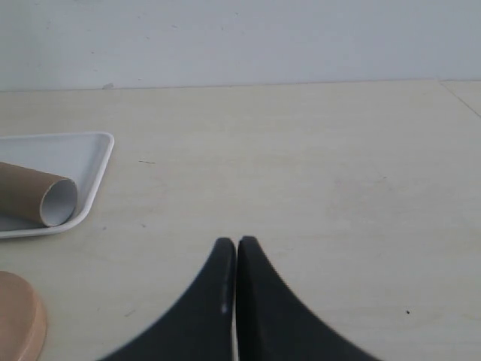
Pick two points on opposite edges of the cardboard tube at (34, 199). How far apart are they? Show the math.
True size ≈ 5.0 cm
Opposite edges: (29, 221), (41, 172)
Size in the image = √((41 - 29)² + (221 - 172)²) = 50 px
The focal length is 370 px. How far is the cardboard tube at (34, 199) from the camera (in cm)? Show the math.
Depth = focal length × true size / size in the image = 370 × 5.0 / 50 = 37.0 cm
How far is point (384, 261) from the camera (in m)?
0.335
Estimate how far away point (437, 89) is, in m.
0.630
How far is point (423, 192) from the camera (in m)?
0.411
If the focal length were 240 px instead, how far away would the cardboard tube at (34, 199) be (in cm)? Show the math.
Depth = focal length × true size / size in the image = 240 × 5.0 / 50 = 24.0 cm
